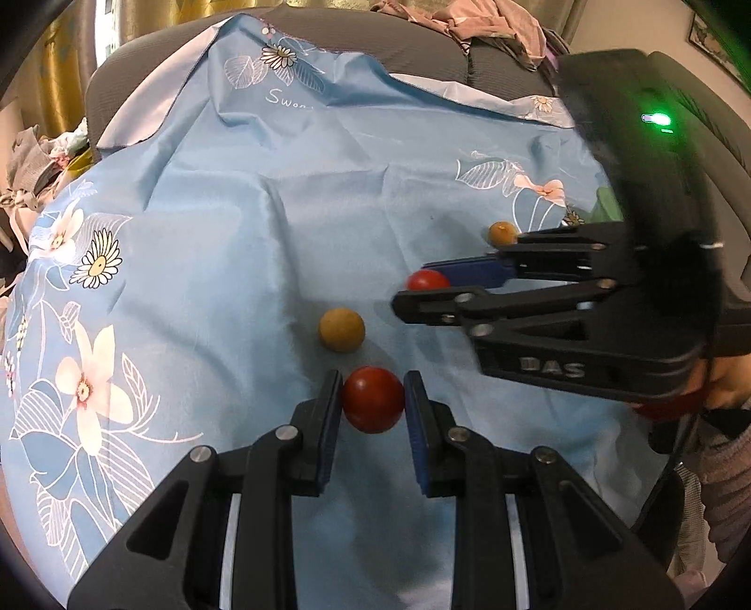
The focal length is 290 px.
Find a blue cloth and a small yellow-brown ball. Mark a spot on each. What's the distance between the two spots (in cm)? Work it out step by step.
Blue cloth: pixel (290, 189), depth ≈ 21.4 cm
Small yellow-brown ball: pixel (340, 327), depth ≈ 15.6 cm
Difference across the image ≈ 11.8 cm
Depth difference = 21.4 - 15.6 = 5.8 cm
Total distance = √(difference across the image² + depth difference²) = √(11.8² + 5.8²) = 13.1 cm
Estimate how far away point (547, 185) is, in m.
0.31
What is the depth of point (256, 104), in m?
0.33
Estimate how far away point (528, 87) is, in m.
0.46
